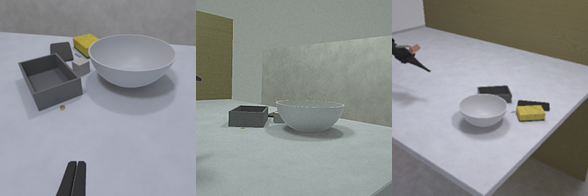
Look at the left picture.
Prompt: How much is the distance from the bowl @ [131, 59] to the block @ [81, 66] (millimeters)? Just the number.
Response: 147

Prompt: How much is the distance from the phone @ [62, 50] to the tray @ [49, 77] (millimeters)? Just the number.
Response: 149

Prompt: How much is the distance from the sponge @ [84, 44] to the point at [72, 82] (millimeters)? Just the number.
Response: 216

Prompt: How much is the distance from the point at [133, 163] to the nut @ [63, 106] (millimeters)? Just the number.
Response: 173

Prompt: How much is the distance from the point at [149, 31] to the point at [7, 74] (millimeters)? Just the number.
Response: 675

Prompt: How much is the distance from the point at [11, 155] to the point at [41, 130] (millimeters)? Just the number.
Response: 59

